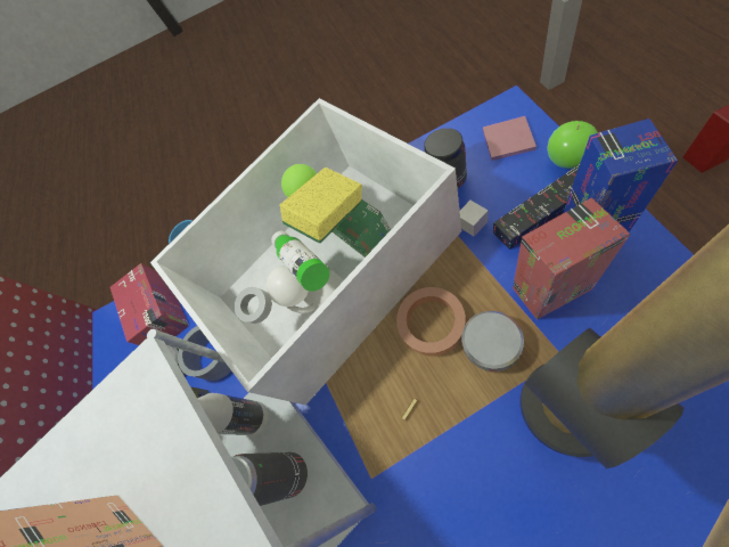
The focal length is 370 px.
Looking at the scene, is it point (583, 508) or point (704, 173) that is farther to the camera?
point (704, 173)

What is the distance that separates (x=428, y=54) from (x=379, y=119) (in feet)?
1.65

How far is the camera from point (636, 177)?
1.316 feet

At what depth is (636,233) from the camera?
0.56 metres

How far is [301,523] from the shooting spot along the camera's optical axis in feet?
1.70

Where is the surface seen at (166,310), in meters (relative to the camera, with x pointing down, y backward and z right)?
(0.071, -0.702, -0.379)

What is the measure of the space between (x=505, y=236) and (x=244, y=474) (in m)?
0.50

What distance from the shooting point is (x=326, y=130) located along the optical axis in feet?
2.26

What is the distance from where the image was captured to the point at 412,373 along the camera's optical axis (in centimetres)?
57.4

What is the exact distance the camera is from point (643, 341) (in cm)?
25.7

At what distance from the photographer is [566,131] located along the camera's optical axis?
59.4 centimetres

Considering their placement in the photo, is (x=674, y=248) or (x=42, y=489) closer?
(x=42, y=489)

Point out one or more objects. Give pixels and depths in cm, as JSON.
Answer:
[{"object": "bottle", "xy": [301, 261], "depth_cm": 50.3}, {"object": "sponge", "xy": [321, 204], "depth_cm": 52.8}, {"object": "box", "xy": [534, 211], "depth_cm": 59.0}]

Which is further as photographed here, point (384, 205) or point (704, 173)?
point (704, 173)

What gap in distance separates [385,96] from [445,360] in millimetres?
1821

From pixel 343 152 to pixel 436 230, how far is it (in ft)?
0.96

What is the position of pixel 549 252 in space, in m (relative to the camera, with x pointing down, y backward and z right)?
(-0.024, -0.421, 0.213)

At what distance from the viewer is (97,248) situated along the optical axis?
7.152ft
